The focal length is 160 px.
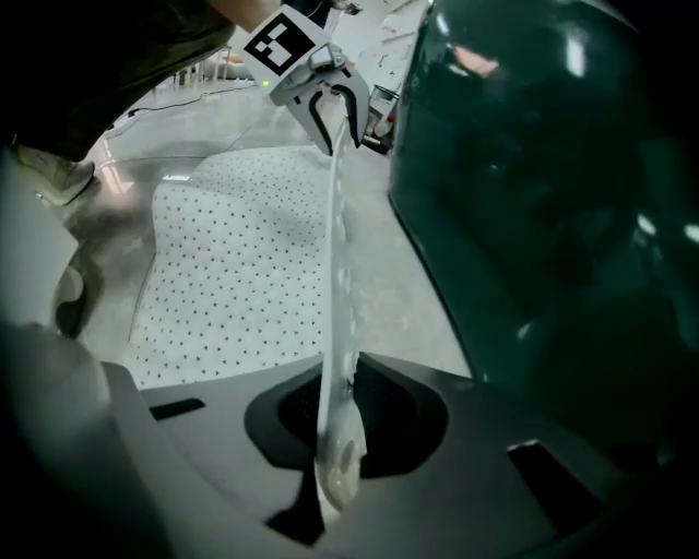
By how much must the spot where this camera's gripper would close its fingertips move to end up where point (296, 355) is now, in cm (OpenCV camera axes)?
(-5.1, 2.9, 4.7)

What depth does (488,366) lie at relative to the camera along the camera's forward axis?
21.4 centimetres

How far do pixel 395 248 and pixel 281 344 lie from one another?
0.889 feet

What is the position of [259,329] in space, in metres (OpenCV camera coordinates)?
(-0.096, 0.056, 0.151)

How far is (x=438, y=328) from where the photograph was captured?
274mm

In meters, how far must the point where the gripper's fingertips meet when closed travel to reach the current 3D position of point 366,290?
0.145

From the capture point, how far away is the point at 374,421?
0.081 metres

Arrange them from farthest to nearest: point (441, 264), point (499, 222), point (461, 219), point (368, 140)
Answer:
point (368, 140), point (441, 264), point (461, 219), point (499, 222)

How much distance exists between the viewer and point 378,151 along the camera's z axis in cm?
65.1

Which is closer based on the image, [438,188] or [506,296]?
[506,296]

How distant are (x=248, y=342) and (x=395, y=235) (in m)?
0.331

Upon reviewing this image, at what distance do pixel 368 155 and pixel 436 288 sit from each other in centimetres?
57.3

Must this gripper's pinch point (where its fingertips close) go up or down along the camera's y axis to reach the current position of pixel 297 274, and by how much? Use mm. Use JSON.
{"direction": "up", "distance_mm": 53}

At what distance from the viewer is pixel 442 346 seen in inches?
10.13

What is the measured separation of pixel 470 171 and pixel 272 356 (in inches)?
14.17

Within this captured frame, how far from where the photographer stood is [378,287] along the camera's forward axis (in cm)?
26.0

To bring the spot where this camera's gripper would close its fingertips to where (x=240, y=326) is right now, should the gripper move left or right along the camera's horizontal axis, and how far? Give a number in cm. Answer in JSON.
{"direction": "left", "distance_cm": 10.8}

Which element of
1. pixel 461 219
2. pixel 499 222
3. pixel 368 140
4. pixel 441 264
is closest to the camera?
pixel 499 222

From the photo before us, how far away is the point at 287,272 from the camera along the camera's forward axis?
0.191 meters

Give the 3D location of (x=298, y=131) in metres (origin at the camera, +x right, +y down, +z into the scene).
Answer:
(-0.189, -0.496, 0.449)

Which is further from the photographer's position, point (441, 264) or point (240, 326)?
point (441, 264)

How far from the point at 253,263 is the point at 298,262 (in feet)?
0.179

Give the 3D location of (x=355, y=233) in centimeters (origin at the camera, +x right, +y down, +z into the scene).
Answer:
(0.4, -7.7, 30.0)

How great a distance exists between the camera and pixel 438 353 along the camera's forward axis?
24.6 centimetres

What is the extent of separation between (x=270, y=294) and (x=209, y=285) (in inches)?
2.83

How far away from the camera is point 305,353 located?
15.6 cm

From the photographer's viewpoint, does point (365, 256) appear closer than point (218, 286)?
No
